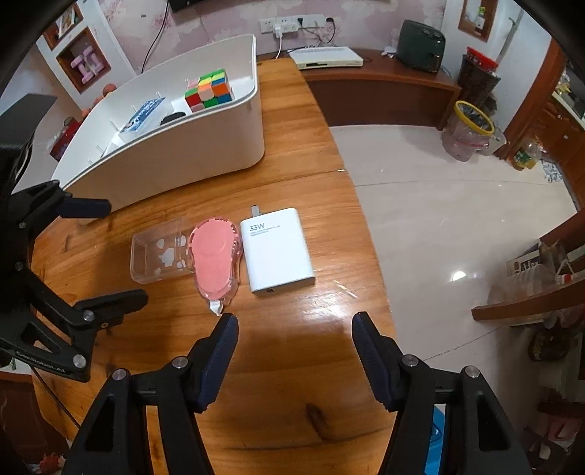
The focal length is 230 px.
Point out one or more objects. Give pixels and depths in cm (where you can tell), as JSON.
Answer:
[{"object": "low cabinet", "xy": [384, 84], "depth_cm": 75.8}, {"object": "tiled floor", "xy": [457, 219], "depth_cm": 84.0}, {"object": "white bin", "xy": [176, 164], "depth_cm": 17.2}, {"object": "wooden table", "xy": [293, 384], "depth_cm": 14.6}, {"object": "pink correction tape", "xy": [216, 265], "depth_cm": 16.3}, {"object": "clear plastic case", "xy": [159, 258]}]

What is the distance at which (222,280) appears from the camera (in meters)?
0.159

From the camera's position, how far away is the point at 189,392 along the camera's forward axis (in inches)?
2.42

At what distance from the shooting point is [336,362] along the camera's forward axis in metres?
0.149

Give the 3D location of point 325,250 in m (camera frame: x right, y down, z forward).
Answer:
(0.023, -0.006, 0.176)

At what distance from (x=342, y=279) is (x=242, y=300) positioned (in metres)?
0.078

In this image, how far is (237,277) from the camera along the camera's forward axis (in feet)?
0.553

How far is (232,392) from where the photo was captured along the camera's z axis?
147 mm

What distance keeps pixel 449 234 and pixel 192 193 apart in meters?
0.996

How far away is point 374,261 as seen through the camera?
170 mm

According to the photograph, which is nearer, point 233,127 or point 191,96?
point 233,127

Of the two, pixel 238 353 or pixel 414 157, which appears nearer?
pixel 238 353

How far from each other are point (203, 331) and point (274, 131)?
216 mm

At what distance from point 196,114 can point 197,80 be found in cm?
15.7

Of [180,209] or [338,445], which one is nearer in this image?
[338,445]

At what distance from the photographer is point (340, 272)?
0.169 metres

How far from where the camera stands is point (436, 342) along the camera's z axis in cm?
70.3

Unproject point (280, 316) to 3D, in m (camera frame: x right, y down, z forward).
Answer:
(-0.011, 0.043, 0.163)
